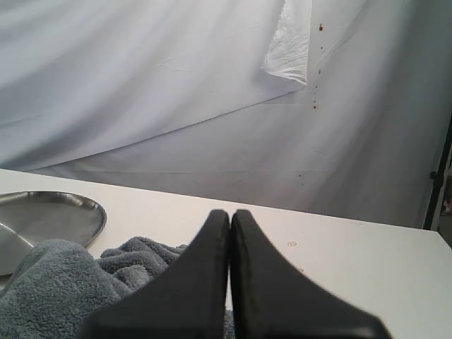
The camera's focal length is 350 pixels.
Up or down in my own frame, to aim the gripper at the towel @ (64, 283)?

down

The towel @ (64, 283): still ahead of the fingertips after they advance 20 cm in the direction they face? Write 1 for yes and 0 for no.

0

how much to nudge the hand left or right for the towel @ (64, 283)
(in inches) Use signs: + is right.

-5.4

